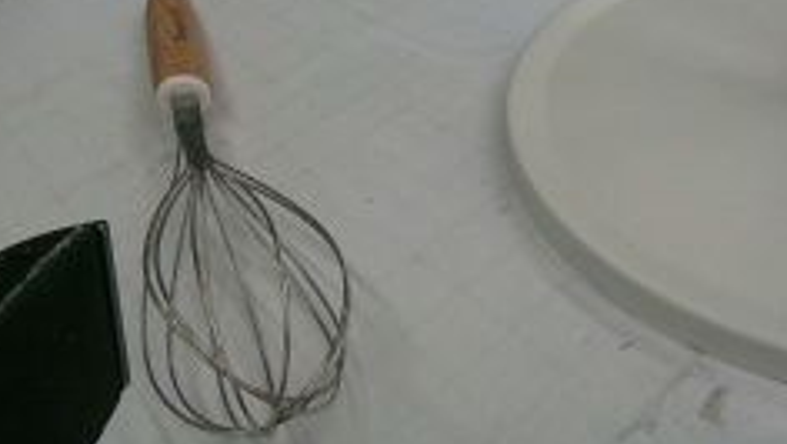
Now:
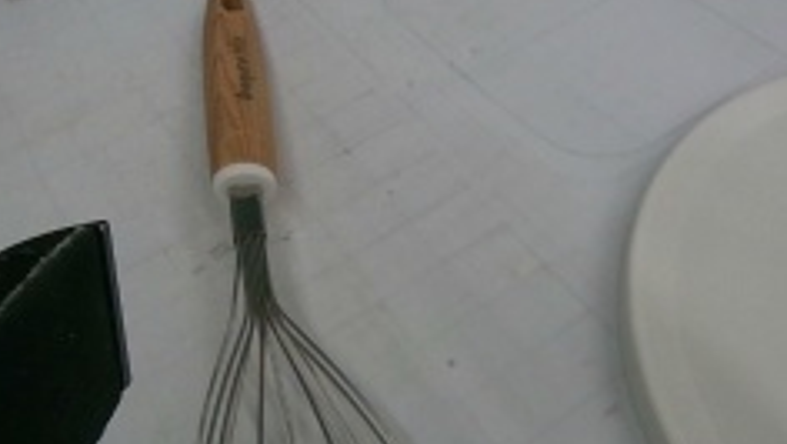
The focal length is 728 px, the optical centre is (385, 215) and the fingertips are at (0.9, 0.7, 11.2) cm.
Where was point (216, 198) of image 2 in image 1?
[160, 110]
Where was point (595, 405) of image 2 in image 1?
[490, 208]
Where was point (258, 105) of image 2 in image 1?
[193, 45]
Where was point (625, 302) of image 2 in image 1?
[508, 138]
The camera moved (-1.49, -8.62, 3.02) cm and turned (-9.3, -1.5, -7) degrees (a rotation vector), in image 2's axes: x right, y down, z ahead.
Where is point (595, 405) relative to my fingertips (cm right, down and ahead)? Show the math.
In image 1: (490, 208)
Lens distortion: small
Corrected for the turn = (490, 208) rotated by (9.3, 1.5, 7) degrees = (518, 103)
Parallax in y = 103 - 405 = -302 px
Pixels from centre = 103 - 215 = -112 px
Depth = (focal length * move down - pixels from centre * move ahead) / parallax = (728 * (-8.62) - (-112) * 3.02) / (-302) = (-6275.36 - (-338.24)) / (-302) = -5937.12 / (-302) = 19.7 cm
Right of the camera = (x - centre x) * depth / focal length = (595 - 385) * 19.7 / 728 = 5.7 cm
Down from the camera = (y - centre y) * depth / focal length = (405 - 215) * 19.7 / 728 = 5.1 cm
Offset = (right, down, depth) - fingertips = (5.7, 5.1, 19.7) - (0.9, 0.7, 11.2) = (4.8, 4.4, 8.5) cm
Between the fingers? no
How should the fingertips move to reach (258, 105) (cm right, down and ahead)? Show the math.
In image 1: (193, 45)
Lens distortion: small
Corrected for the turn = (193, 45) rotated by (9.3, 1.5, 7) degrees = (234, -107)
Parallax in y = -107 - 105 = -212 px
Pixels from centre = -107 - 215 = -322 px
Depth = (focal length * move down - pixels from centre * move ahead) / parallax = (728 * (-8.62) - (-322) * 3.02) / (-212) = (-6275.36 - (-972.44)) / (-212) = -5302.92 / (-212) = 25.0 cm
Right of the camera = (x - centre x) * depth / focal length = (258 - 385) * 25.0 / 728 = -4.4 cm
Down from the camera = (y - centre y) * depth / focal length = (105 - 215) * 25.0 / 728 = -3.8 cm
Offset = (right, down, depth) - fingertips = (-4.4, -3.8, 25.0) - (0.9, 0.7, 11.2) = (-5.3, -4.5, 13.8) cm
Between the fingers? no
